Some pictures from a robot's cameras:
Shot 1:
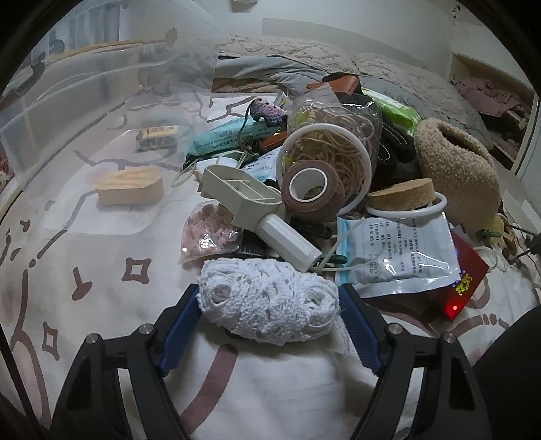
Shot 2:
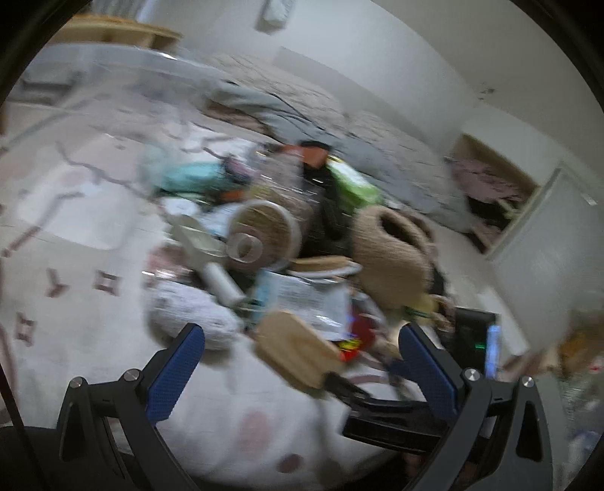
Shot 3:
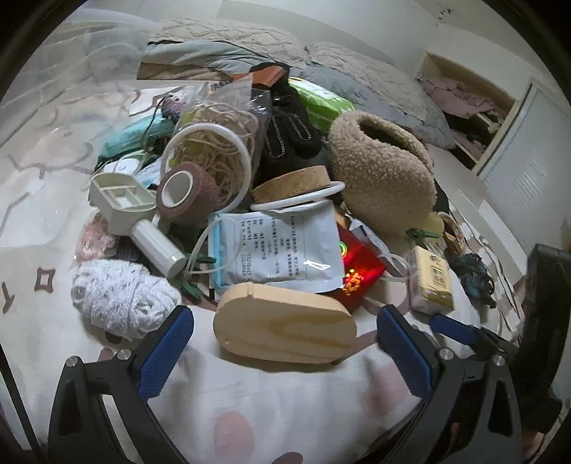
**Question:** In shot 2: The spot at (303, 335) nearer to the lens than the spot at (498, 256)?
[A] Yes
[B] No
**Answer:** A

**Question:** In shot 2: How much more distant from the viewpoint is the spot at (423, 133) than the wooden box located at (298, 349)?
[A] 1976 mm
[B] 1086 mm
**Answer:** B

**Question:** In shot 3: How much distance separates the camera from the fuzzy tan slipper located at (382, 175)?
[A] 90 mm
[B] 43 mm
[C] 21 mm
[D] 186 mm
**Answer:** D

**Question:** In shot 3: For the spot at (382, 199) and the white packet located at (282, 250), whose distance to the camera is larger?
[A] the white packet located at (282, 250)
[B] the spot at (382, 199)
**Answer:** B

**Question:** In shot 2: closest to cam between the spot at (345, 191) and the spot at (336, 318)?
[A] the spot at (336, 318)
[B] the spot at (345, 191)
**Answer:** A

